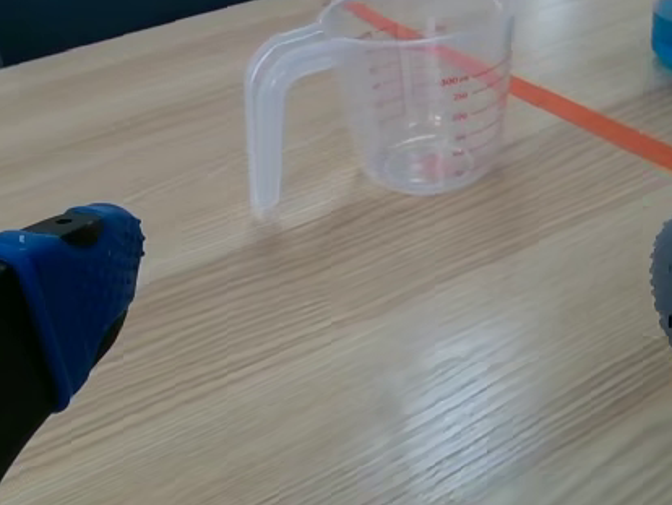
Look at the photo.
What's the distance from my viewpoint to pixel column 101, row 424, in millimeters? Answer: 230 millimeters
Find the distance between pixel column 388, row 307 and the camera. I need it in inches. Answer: 10.3 inches
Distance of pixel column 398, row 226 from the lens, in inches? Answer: 12.1 inches
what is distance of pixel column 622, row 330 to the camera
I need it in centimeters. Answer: 23.6 centimeters
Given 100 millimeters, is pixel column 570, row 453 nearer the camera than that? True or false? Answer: False
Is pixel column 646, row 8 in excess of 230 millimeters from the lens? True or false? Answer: True
